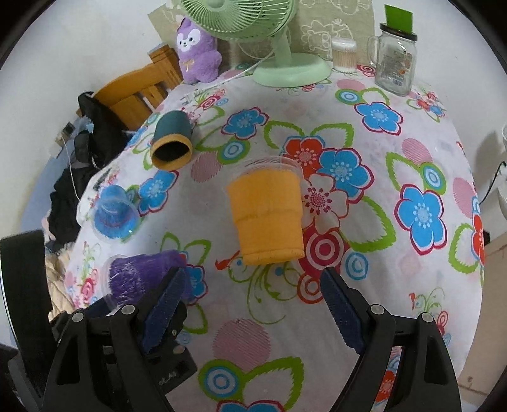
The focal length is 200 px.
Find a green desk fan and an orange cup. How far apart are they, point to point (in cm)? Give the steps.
Green desk fan: at (300, 70), depth ≈ 30.4 cm
Orange cup: at (265, 190), depth ≈ 15.1 cm
Gap across the image ≈ 28.8 cm
Depth gap = 30.4 - 15.1 = 15.3 cm
Total distance = √(gap across the image² + depth gap²) = √(28.8² + 15.3²) = 32.6 cm
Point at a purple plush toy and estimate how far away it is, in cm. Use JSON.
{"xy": [199, 56], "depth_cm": 35.4}
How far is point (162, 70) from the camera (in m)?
0.454
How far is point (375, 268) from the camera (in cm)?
15.7
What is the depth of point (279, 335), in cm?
15.7
